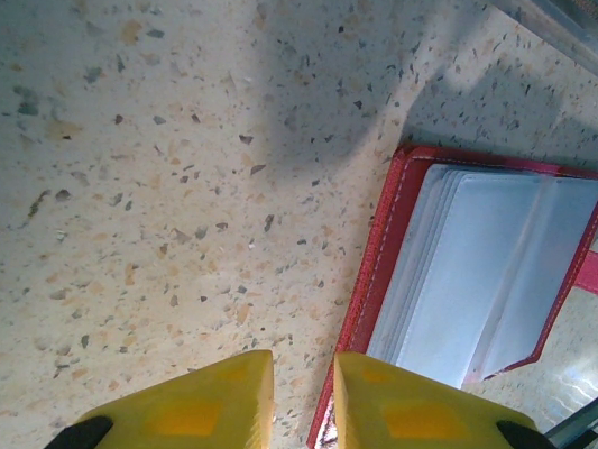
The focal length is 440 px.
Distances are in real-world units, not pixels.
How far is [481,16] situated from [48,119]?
4.35 inches

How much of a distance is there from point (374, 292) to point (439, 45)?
0.228 feet

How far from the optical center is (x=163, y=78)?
0.251 feet

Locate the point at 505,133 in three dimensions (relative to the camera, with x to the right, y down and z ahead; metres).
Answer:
(0.071, -0.031, 0.148)

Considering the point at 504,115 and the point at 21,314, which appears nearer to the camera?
the point at 21,314

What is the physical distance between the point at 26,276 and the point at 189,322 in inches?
1.44

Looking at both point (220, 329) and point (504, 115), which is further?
point (504, 115)

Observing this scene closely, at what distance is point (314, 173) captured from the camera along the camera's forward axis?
0.347 feet

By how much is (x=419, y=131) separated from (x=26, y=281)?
10.0 centimetres

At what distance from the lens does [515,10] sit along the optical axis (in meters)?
0.12

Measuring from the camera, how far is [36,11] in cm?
6.2

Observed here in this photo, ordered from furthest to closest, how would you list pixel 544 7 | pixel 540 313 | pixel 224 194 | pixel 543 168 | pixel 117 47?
pixel 540 313
pixel 543 168
pixel 544 7
pixel 224 194
pixel 117 47

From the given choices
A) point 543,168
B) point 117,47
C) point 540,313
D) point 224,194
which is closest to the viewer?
point 117,47

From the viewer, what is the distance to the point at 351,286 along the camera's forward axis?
132 mm

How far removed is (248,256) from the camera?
4.10 inches

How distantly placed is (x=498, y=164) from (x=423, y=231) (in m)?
0.05

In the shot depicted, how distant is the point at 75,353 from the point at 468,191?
106 millimetres

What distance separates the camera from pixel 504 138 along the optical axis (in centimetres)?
14.9

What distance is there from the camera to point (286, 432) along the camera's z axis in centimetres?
14.3

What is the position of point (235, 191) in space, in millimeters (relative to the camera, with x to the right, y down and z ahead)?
(-14, -7, 95)

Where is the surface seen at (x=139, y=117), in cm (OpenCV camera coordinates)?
(-2.8, -1.9, 7.7)

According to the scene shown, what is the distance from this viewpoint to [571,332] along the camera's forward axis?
0.956 ft

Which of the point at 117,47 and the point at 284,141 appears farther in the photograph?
the point at 284,141
